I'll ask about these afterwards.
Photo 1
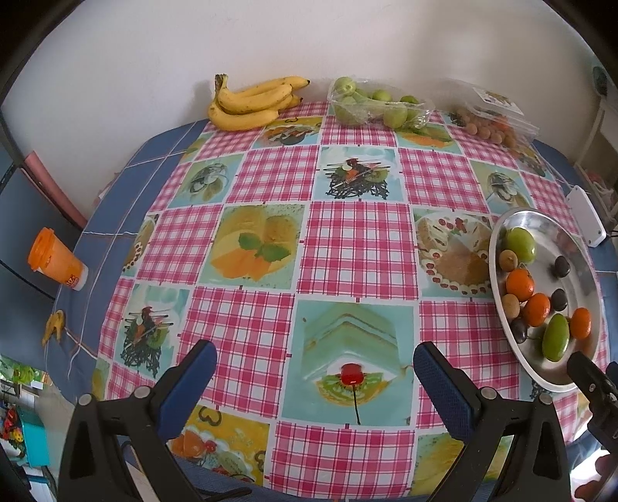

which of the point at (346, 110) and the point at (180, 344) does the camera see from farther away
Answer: The point at (346, 110) sits farther back.
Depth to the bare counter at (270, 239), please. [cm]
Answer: Maybe 27.8 cm.
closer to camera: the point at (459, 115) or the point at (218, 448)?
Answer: Should be the point at (218, 448).
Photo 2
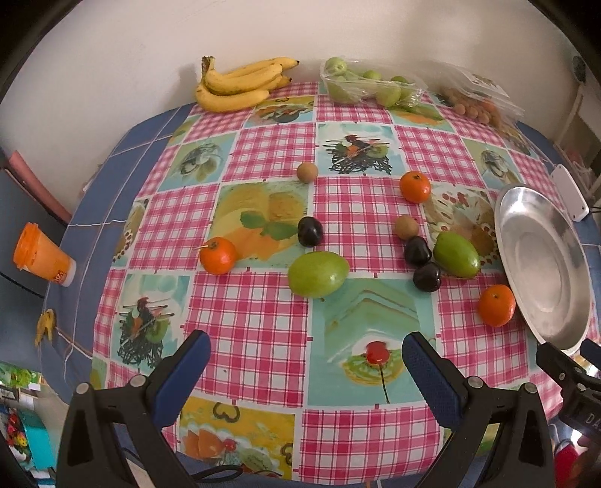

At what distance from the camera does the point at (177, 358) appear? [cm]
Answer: Estimated at 7.7 cm.
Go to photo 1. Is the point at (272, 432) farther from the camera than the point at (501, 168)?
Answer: No
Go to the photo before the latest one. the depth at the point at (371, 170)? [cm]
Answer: 31.3 cm or so.
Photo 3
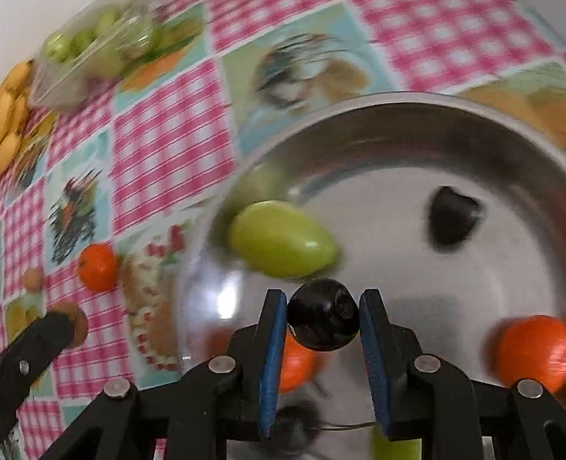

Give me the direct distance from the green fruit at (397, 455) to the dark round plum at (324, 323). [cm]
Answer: roughly 7.9 cm
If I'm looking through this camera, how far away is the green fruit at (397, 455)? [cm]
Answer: About 12.5 cm from the camera.
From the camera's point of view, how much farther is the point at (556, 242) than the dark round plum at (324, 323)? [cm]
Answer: The point at (556, 242) is 2.4 cm farther back.
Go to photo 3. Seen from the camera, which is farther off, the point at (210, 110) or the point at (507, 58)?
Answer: I think the point at (210, 110).
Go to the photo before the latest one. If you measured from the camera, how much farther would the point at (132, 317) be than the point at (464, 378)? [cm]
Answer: Just about 15.5 cm.
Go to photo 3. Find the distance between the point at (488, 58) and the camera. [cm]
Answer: The point at (488, 58) sits about 18.5 cm away.
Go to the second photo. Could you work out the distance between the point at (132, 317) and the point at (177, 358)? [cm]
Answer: Around 21.4 cm, point to point.
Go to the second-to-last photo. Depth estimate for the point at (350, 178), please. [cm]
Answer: 26.5 cm, roughly.
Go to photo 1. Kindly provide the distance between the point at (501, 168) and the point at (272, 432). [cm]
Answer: About 50.8 cm.
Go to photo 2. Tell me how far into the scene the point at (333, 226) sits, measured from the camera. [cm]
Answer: That's 24.1 cm.
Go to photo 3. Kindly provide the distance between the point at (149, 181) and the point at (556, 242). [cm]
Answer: That's roughly 28.6 cm.
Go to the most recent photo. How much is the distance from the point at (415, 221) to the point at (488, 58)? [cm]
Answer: Looks like 13.1 cm.
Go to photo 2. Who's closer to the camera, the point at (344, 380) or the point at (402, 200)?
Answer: That's the point at (344, 380).
